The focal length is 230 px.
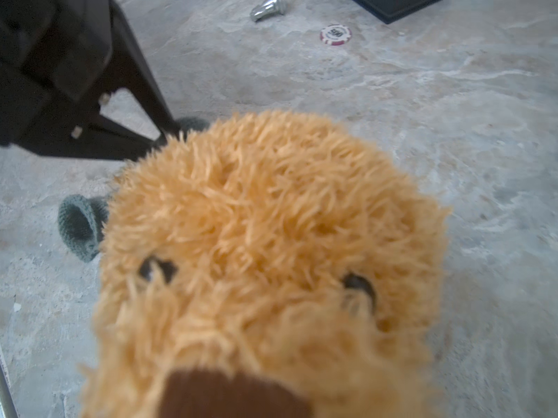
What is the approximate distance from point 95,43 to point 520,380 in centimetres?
27.6

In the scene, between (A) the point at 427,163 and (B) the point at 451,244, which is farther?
(A) the point at 427,163

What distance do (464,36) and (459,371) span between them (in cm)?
35.8

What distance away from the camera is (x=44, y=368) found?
0.531 feet

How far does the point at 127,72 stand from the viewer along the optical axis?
3.85 inches

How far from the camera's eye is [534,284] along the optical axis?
18.9 cm

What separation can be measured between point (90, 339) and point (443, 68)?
0.443m

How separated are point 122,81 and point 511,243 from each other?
28.2 cm

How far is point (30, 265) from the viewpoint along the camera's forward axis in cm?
20.2

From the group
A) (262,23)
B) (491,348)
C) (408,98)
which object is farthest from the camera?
(262,23)

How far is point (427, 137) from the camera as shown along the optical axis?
256 mm

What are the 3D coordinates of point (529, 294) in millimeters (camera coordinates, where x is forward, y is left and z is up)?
(185, -180, -59)

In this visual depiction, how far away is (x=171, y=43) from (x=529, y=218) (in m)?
0.463

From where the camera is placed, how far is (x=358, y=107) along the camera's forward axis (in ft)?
0.916

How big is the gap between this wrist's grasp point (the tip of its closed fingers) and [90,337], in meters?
0.171

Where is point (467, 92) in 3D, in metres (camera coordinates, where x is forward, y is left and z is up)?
(0.283, -0.200, 0.116)

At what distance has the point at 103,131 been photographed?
12.5 centimetres

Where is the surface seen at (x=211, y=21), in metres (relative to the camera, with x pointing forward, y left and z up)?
(0.380, 0.108, 0.274)

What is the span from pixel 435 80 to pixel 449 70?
0.023 metres

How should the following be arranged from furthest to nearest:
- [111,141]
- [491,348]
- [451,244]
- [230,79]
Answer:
[230,79] > [451,244] > [491,348] > [111,141]

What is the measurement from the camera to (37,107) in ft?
0.237

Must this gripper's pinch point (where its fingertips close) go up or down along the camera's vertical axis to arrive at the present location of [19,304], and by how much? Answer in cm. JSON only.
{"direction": "down", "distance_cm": 2.3}

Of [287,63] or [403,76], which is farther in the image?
[287,63]

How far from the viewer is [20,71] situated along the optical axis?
64 millimetres

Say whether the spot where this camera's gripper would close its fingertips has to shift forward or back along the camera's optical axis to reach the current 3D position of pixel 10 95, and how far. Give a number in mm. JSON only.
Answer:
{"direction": "back", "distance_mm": 24}

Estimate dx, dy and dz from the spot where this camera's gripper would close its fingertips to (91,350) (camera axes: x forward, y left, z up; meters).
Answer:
(0.077, 0.139, -0.049)

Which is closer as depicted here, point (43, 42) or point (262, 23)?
point (43, 42)
